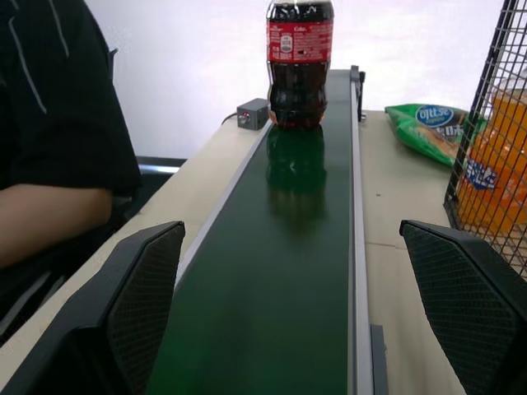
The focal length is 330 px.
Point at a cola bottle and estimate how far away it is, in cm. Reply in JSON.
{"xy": [299, 24], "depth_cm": 26.6}
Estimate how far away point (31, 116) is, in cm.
38.9
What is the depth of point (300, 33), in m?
0.269
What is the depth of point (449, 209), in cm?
31.7
